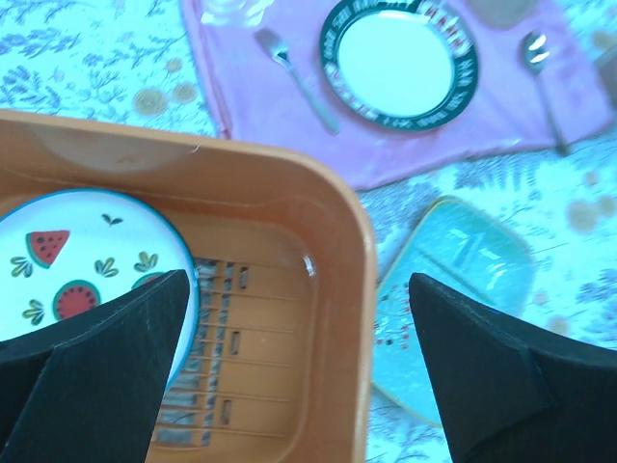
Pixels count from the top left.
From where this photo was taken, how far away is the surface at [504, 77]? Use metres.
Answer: Close to 0.482m.
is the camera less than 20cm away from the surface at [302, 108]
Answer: Nope
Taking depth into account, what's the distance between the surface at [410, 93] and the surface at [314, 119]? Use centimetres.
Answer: Somewhere around 12.3cm.
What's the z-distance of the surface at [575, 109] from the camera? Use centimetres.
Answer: Close to 47.7cm.
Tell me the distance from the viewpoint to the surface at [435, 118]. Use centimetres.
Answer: Maybe 44.5cm.
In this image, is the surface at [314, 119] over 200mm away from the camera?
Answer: Yep
